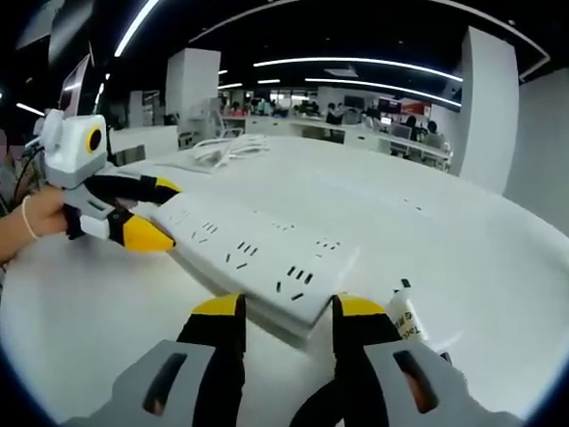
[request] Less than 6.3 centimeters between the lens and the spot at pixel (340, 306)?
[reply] no
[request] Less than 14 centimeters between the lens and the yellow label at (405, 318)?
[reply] yes
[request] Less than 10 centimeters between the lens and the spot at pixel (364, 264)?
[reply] no
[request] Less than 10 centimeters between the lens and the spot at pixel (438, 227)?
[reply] no
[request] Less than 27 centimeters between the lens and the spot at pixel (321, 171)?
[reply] no
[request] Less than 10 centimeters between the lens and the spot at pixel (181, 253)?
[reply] no
